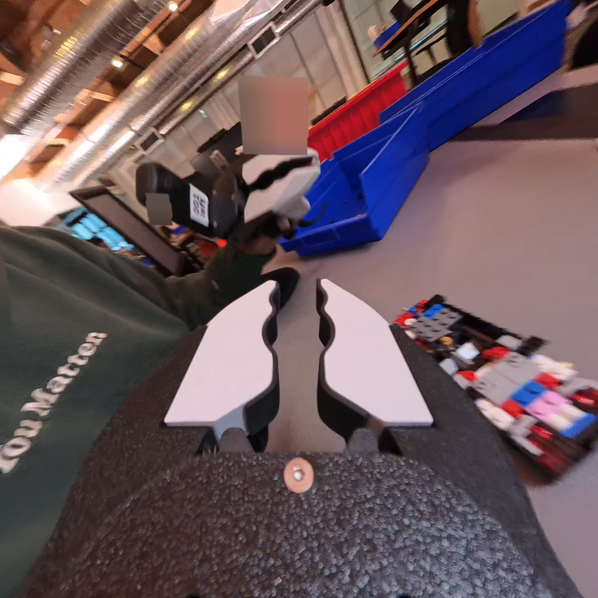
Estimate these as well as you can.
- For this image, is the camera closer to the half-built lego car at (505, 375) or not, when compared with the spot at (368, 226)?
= yes
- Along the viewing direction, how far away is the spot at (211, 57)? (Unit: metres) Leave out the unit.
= 4.766
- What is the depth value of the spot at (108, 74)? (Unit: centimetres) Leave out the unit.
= 403.8
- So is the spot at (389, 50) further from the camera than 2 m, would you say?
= yes
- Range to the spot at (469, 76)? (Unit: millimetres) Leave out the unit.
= 467
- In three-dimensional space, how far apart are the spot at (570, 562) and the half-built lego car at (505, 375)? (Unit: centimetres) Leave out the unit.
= 7.6
